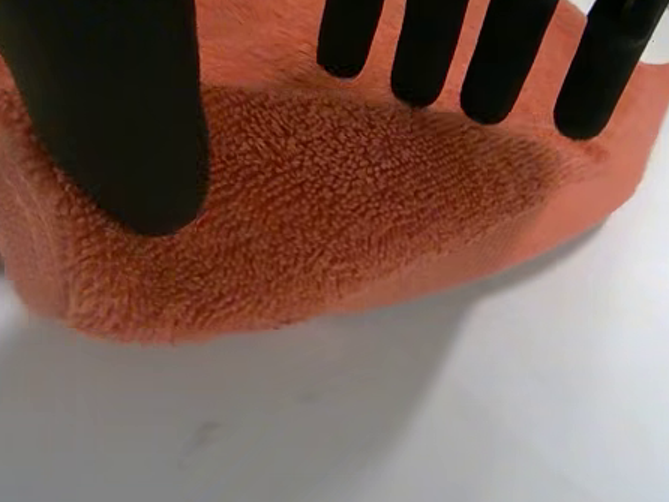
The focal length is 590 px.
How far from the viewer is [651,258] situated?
23.7 cm

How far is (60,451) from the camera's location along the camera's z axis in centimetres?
11.1

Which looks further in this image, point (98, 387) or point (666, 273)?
point (666, 273)

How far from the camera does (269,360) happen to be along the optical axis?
0.139m

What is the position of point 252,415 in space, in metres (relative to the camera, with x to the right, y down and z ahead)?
(-0.017, 0.035, 0.130)

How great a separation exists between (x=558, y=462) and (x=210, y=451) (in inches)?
3.63

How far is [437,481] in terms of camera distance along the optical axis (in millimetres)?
139

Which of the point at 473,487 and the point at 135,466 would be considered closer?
the point at 135,466

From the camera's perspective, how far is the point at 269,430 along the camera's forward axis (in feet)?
0.426

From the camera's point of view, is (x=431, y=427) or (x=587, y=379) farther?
(x=587, y=379)

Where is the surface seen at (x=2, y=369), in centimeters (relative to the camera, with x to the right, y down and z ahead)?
(-6.2, 2.2, 11.5)

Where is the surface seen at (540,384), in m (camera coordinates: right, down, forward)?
(0.060, 0.038, 0.171)

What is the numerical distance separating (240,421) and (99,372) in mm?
30

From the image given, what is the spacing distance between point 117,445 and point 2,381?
0.080ft

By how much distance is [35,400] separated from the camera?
4.50 inches

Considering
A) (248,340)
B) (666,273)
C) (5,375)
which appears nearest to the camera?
(5,375)

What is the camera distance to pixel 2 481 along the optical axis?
4.14 inches

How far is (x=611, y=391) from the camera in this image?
18.1 cm

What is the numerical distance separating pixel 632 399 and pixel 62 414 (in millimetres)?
160

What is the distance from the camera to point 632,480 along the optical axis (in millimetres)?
165

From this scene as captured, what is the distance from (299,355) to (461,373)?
0.047 meters

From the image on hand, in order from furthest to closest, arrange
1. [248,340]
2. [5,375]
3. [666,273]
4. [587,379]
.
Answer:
1. [666,273]
2. [587,379]
3. [248,340]
4. [5,375]
